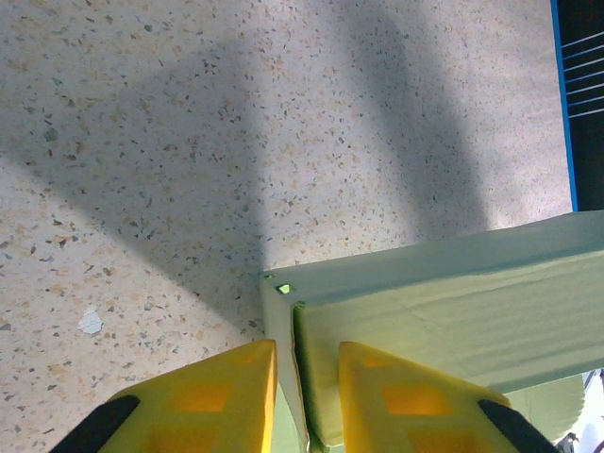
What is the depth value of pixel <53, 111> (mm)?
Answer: 134 mm, roughly.
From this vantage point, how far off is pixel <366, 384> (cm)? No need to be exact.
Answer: It's about 7 cm away.
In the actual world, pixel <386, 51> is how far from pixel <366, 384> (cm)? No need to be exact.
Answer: Approximately 26 cm.
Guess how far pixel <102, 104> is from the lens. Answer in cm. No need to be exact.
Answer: About 14 cm.
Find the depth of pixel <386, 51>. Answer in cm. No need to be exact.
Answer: Roughly 27 cm.
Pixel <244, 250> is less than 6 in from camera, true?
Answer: Nope
